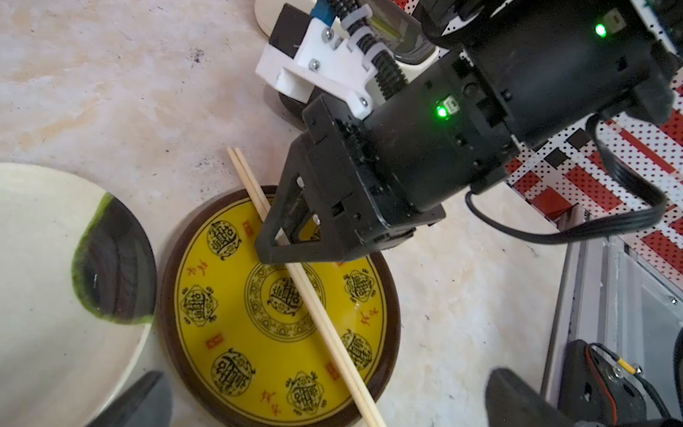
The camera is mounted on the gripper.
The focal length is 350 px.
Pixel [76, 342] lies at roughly 171 millimetres from the camera.
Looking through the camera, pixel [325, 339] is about 209 millimetres away.
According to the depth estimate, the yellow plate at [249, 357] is 203 millimetres from the camera.
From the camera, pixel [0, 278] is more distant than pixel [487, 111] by 25 millimetres.
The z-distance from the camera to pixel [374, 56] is 162 millimetres.
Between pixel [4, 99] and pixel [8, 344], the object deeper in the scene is pixel [4, 99].
